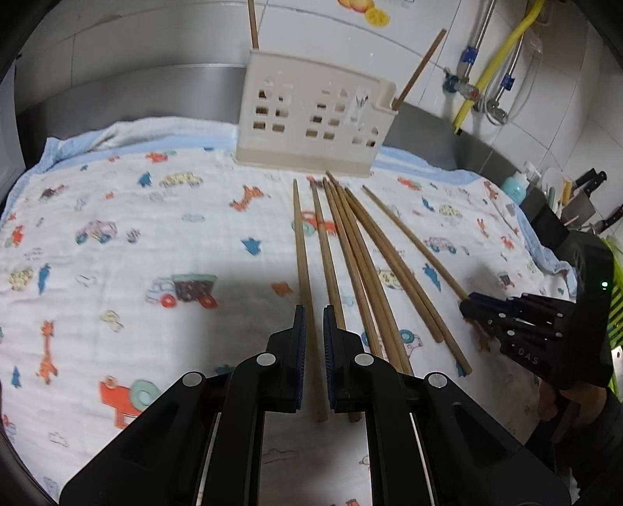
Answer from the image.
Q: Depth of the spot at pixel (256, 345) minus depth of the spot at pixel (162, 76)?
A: -8 cm
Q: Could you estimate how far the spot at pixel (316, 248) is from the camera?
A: 21 cm
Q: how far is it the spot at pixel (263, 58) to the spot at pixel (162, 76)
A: 18 cm
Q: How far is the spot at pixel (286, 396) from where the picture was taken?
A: 7 cm
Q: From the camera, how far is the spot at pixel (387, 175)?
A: 36 cm
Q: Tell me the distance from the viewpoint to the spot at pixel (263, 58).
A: 18 cm
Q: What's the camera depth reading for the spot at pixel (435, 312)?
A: 19 cm
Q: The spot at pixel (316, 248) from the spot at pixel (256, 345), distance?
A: 10 cm
